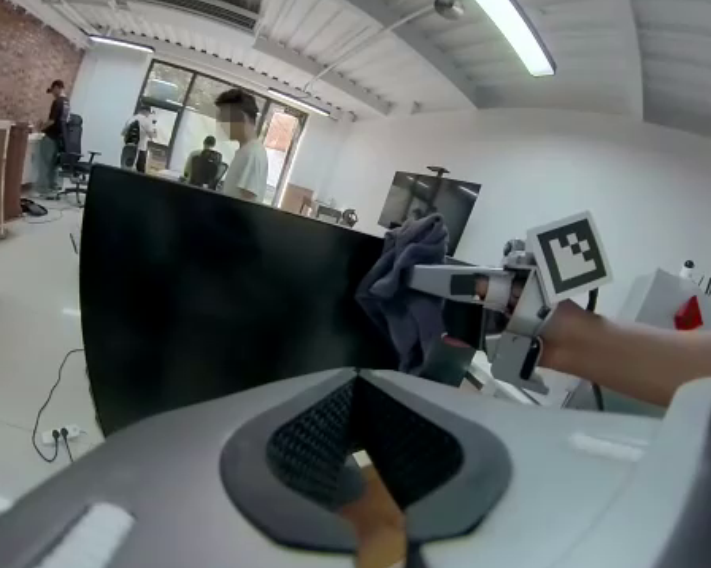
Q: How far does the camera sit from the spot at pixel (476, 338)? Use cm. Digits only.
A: 25.6
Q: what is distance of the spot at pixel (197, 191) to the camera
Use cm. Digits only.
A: 15.3
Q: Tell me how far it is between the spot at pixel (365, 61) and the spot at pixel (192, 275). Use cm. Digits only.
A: 360.3
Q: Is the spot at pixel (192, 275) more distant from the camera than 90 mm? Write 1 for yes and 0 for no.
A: 1
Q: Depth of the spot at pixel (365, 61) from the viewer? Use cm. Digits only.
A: 233.5
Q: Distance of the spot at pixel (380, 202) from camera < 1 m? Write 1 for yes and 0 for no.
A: 0
